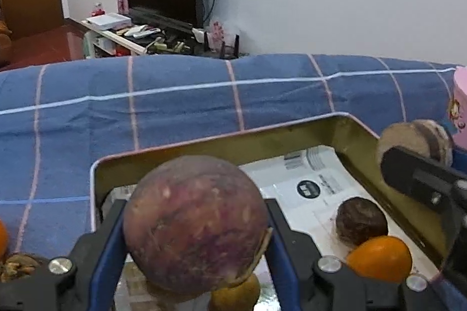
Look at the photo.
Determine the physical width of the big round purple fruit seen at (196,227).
4.6 cm
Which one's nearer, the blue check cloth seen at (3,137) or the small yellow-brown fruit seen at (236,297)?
The small yellow-brown fruit
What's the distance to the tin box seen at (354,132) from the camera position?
22.4 cm
